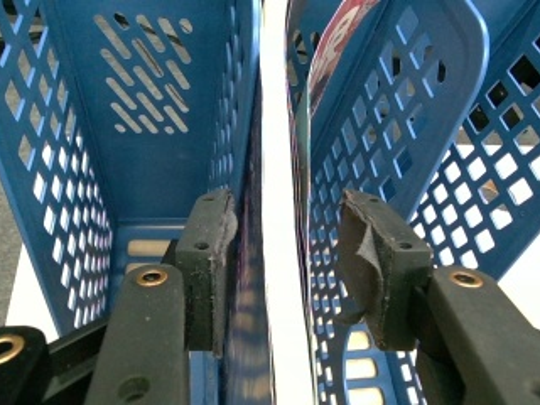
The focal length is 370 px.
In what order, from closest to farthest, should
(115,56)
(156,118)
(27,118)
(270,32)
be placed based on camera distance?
(270,32), (27,118), (115,56), (156,118)

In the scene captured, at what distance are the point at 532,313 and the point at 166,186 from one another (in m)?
0.41

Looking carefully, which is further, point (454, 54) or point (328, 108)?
point (328, 108)

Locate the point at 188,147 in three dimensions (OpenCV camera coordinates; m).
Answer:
(-0.062, -0.041, 0.272)

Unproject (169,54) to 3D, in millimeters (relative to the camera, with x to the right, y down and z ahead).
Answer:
(-57, -83, 204)

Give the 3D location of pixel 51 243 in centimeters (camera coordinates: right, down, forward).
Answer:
(-10.4, 2.0, 16.9)

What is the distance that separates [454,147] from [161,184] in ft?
0.74

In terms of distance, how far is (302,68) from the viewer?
0.729 ft

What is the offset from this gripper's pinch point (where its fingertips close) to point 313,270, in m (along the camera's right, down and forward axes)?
(0.029, 0.047, 0.180)

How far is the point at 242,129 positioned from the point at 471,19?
0.306ft

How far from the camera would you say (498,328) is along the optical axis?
6.0cm

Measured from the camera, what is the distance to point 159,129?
251 mm

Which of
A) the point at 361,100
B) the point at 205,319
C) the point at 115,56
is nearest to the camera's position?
the point at 205,319

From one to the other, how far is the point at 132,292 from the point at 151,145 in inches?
8.46

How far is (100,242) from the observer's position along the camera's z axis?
276 millimetres

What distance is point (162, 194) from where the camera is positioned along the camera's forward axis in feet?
1.05

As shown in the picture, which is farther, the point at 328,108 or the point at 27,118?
the point at 328,108

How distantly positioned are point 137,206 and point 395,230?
286mm

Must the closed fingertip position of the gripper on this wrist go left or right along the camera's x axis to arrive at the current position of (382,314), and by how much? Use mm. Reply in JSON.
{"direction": "right", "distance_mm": 20}

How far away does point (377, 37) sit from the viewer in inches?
7.96

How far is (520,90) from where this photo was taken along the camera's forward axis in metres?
0.21

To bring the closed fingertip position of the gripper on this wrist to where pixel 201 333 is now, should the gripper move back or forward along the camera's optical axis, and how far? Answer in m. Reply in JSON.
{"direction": "back", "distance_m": 0.037}

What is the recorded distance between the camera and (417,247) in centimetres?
8.0

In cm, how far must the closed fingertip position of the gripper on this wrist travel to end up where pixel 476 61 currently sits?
9.3

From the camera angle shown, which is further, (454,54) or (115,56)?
(115,56)

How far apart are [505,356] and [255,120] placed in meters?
0.09

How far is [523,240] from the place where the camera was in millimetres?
209
